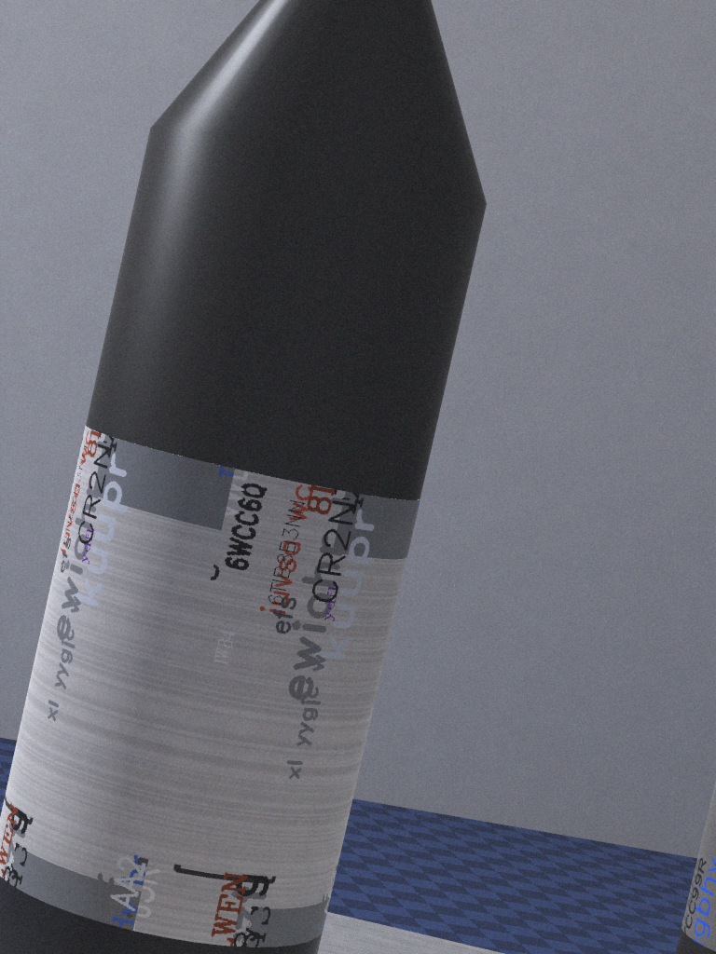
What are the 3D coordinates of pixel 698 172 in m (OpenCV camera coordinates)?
(0.451, -0.403, 3.204)

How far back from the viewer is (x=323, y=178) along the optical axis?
57.7 cm

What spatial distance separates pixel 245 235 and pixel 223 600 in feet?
0.288

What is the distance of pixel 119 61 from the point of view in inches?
118.61

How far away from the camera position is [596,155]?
316.9cm

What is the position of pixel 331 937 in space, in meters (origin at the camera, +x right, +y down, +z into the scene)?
(-0.009, 0.150, 0.787)

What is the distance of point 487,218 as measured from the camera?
314.4cm

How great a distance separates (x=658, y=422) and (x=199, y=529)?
105.70 inches

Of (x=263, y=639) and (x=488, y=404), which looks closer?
(x=263, y=639)

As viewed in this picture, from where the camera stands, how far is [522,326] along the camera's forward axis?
3.171m

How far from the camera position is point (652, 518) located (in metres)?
3.242

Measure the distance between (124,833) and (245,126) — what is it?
17.3cm

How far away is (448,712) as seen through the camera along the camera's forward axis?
320.5cm

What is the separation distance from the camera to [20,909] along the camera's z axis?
1.969 feet

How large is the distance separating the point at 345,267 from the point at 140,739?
124 mm

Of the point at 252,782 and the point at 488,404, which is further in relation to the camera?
the point at 488,404

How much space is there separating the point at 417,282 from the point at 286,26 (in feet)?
0.233

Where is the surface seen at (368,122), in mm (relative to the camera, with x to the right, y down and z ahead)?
(3, -85, 583)

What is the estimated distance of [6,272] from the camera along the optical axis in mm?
3009

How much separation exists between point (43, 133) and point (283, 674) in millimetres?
2487
